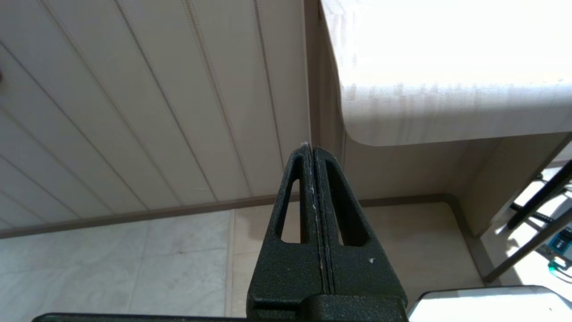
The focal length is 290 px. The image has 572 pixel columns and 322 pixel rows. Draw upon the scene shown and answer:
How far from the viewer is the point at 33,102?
66.6cm

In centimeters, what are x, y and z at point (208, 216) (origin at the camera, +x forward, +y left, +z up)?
(104.8, 28.2, -18.6)

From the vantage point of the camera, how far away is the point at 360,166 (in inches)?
33.56

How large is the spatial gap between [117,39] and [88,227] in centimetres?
82.3

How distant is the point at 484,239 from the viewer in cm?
88.6

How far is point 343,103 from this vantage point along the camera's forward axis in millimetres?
237

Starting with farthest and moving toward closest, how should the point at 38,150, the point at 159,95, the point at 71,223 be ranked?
the point at 71,223
the point at 38,150
the point at 159,95

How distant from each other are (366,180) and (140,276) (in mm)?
789

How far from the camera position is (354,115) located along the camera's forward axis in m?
0.241

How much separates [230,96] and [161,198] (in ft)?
1.742

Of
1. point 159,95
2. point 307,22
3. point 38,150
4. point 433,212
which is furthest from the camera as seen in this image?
point 433,212

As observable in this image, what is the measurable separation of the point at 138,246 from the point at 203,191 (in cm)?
30.2

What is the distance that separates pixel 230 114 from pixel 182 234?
0.519 m

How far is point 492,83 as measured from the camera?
227 mm

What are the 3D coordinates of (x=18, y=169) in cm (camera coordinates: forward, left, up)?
(84.9, 78.8, -1.4)

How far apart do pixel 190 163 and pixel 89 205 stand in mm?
462

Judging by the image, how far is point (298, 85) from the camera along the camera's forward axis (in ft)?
2.221

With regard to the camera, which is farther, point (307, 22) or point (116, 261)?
point (116, 261)

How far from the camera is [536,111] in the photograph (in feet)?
0.777

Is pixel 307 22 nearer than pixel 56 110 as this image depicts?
Yes

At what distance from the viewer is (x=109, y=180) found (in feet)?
3.018

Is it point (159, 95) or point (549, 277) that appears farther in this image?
point (549, 277)

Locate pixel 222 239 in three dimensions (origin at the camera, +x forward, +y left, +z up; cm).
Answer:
(98.5, 21.5, -25.3)
